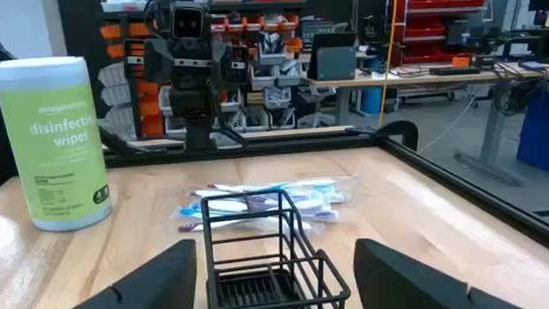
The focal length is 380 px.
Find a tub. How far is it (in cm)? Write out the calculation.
Location: (51, 141)
Edges: (12, 150), (99, 134)
Size in the image = √((99 - 12)² + (150 - 134)²) = 88 px
Actual size ≈ 10.7 cm
Distance = focal length × actual size / size in the image = 380 × 10.7 / 88 = 46.2 cm
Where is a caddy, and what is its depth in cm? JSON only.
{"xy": [266, 286], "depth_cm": 37.3}
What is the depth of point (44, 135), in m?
0.46
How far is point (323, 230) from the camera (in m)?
0.48
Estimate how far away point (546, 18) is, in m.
4.43
